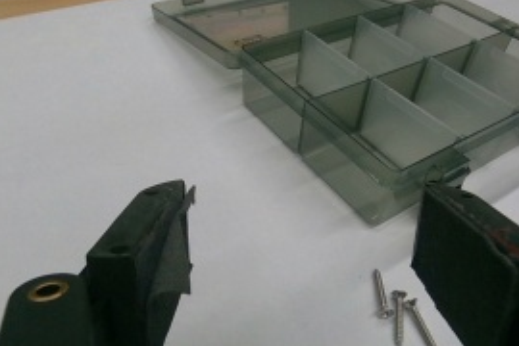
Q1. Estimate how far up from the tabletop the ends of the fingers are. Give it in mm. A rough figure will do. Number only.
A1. 77

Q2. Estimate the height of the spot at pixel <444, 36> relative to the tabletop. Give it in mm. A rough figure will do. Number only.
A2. 37

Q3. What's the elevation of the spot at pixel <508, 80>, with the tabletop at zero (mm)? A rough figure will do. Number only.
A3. 31

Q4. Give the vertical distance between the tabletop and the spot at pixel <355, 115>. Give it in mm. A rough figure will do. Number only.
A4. 17

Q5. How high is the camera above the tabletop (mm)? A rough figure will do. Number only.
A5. 161

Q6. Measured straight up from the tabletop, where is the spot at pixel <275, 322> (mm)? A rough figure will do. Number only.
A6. 0

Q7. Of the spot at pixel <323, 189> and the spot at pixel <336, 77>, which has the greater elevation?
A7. spot at pixel <336, 77>

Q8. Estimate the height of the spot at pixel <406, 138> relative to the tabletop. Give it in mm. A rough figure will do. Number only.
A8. 21

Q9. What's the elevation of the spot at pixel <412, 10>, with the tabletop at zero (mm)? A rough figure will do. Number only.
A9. 42

